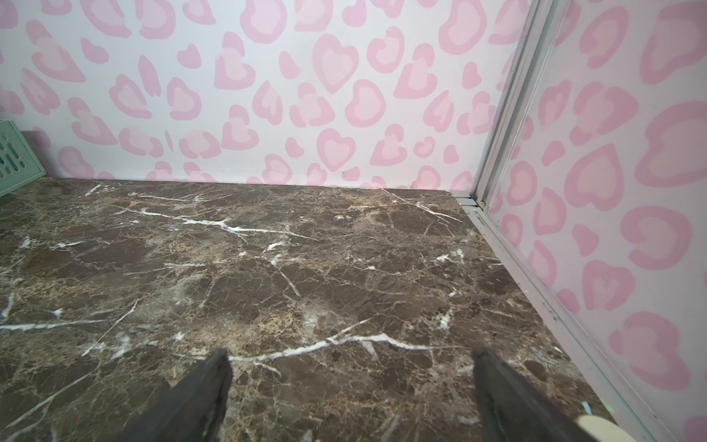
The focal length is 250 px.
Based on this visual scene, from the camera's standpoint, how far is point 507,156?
46.2 cm

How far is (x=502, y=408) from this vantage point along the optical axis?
0.258ft

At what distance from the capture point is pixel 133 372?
7.67 inches

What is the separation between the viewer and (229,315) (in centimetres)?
24.0

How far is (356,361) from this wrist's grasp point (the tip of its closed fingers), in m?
0.13

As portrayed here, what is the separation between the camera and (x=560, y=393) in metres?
0.20

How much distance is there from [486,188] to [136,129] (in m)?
0.67

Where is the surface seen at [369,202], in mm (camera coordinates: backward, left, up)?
(-427, -33, 30)

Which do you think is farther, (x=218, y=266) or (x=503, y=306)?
(x=218, y=266)

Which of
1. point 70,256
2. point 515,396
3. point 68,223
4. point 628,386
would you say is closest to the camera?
point 515,396

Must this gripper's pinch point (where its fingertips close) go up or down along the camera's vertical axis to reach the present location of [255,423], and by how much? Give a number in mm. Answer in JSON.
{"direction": "down", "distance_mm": 81}

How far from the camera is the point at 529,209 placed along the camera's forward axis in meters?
0.42

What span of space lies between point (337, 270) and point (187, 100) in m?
0.39

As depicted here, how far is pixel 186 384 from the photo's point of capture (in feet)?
0.24

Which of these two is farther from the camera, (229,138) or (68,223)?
(229,138)

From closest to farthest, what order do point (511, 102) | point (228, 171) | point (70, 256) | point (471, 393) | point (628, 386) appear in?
point (471, 393) < point (628, 386) < point (70, 256) < point (511, 102) < point (228, 171)

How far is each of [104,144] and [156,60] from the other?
18.9cm

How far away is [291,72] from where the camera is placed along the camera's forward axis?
0.41m

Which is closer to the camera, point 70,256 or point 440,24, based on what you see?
point 70,256

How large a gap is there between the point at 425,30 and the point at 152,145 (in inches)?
20.27

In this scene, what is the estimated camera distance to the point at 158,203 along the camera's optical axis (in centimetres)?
39.2

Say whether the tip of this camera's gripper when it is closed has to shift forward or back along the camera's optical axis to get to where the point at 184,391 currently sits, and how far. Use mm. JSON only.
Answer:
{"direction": "back", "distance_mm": 23}

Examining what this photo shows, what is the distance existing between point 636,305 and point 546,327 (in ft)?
0.38

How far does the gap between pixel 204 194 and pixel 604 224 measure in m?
0.57

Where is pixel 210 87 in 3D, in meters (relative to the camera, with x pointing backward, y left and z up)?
(-0.419, 0.237, 0.212)

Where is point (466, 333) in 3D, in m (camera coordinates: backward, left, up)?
(-0.238, -0.111, -0.100)

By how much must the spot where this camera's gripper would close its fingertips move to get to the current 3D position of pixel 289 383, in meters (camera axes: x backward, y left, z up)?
(-0.099, 0.049, -0.068)
